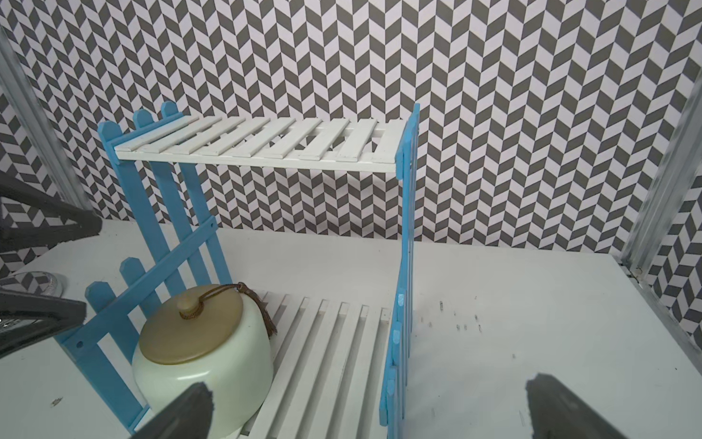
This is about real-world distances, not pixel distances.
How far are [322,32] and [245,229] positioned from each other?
15.54 inches

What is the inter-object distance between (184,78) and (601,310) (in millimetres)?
779

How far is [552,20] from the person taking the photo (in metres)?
0.443

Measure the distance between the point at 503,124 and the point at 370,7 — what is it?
0.894 feet

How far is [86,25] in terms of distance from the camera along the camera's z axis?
55.3 cm

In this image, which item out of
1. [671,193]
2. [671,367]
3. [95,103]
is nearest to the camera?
[671,367]

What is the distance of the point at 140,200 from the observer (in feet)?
1.161

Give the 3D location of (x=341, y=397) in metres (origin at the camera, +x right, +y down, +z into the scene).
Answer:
(-0.012, 0.200, 0.390)

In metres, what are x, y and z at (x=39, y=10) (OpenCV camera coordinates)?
(-0.561, -0.350, 0.557)

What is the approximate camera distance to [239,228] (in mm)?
702

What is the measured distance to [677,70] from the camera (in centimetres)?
44.6

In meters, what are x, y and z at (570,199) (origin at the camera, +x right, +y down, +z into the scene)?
(0.385, -0.034, 0.562)

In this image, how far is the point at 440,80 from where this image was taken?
50.7cm

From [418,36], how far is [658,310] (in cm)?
55.1

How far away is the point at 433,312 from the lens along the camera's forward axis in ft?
1.635

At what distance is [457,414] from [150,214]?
1.366 ft

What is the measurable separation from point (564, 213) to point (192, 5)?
0.718 metres

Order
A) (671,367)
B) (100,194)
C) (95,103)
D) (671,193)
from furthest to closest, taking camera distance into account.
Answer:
(100,194) → (95,103) → (671,193) → (671,367)

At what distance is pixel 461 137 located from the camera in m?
0.544

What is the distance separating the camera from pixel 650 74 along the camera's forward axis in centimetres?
45.4

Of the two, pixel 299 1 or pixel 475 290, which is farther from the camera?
pixel 475 290

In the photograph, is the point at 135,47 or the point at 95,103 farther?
the point at 95,103
